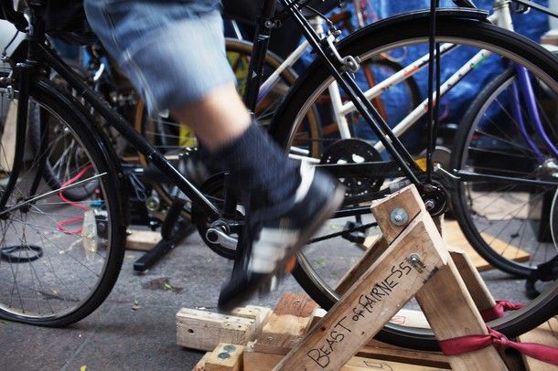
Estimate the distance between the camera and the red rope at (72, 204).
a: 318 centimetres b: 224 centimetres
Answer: b
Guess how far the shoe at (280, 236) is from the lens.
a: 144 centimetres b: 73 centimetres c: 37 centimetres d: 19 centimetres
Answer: a
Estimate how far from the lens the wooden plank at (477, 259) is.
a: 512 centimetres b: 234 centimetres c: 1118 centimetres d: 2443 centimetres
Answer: b
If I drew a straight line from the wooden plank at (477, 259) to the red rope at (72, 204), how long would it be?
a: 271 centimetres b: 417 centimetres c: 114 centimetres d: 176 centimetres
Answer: c
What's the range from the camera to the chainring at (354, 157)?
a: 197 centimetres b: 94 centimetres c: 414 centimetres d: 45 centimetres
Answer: a
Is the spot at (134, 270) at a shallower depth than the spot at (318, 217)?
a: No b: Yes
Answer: a
